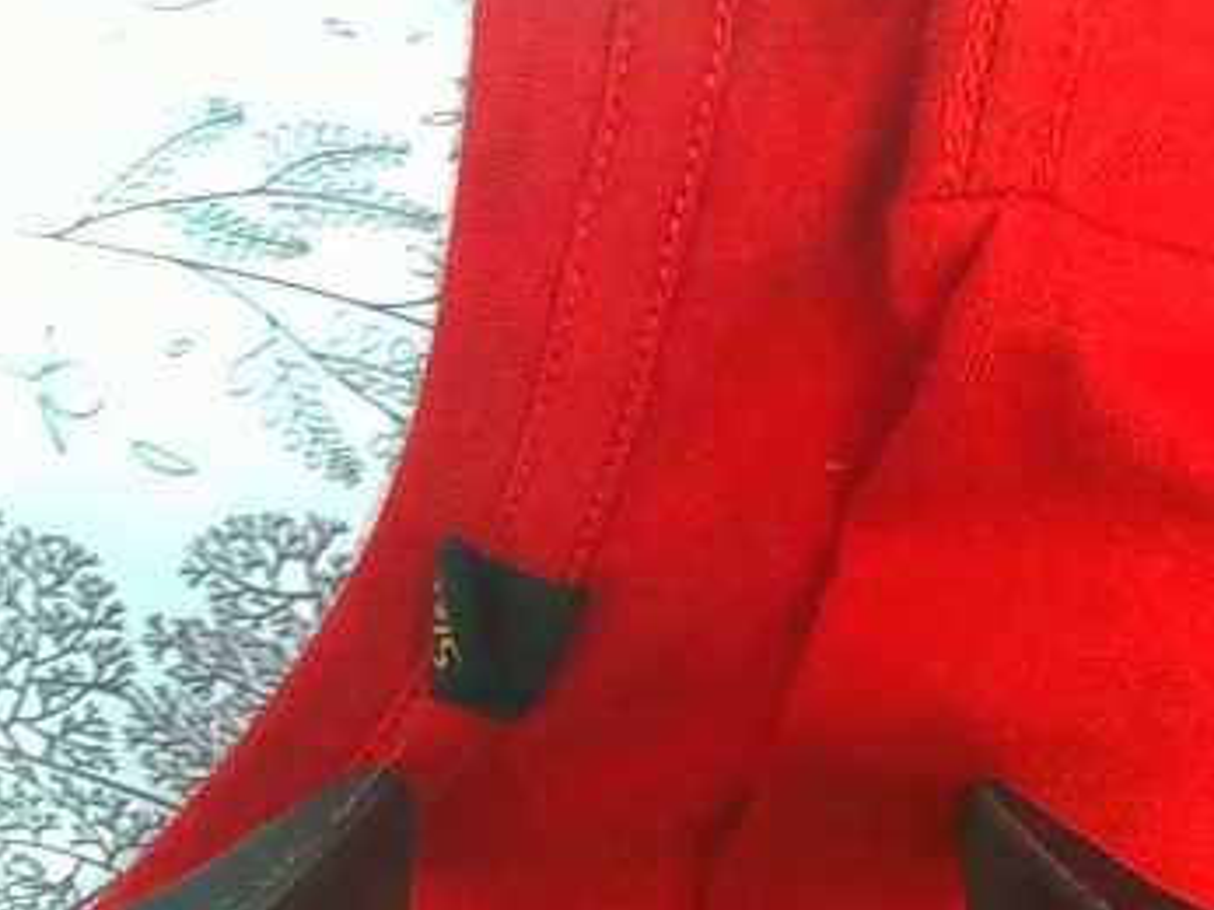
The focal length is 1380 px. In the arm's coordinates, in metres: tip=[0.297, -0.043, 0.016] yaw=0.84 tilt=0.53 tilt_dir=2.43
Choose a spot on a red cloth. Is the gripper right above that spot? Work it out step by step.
Red cloth: pixel (1145, 309)
Going straight down, the gripper lands at: (674, 803)
Gap right in the image ~ 0.045 m
Gap up in the image ~ 0.053 m
Image right, in the arm's axes = (cos(yaw), sin(yaw)) = (cos(0.84), sin(0.84)) = (0.667, 0.745)
Image up, in the arm's axes = (-sin(yaw), cos(yaw)) = (-0.745, 0.667)
Move = gap right * image right + gap up * image up = 0.045 * (0.667, 0.745) + 0.053 * (-0.745, 0.667) = (-0.009, 0.069) m
New position = tip + move = (0.297, -0.043) + (-0.009, 0.069) = (0.288, 0.026) m
Distance to move = sqrt((-0.009)**2 + 0.069**2) = 0.070 m
Lined up (within 0.02 m)? 0.070 >= 0.02, so no
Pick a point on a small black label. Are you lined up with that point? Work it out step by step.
Small black label: pixel (509, 617)
Going straight down, the gripper lands at: (674, 803)
Gap right in the image ~ -0.017 m
Gap up in the image ~ 0.021 m
Image right, in the arm's axes = (cos(yaw), sin(yaw)) = (cos(0.84), sin(0.84)) = (0.667, 0.745)
Image up, in the arm's axes = (-sin(yaw), cos(yaw)) = (-0.745, 0.667)
Move = gap right * image right + gap up * image up = -0.017 * (0.667, 0.745) + 0.021 * (-0.745, 0.667) = (-0.027, 0.001) m
New position = tip + move = (0.297, -0.043) + (-0.027, 0.001) = (0.270, -0.042) m
Distance to move = sqrt((-0.027)**2 + 0.001**2) = 0.027 m
Lined up (within 0.02 m)? 0.027 >= 0.02, so no
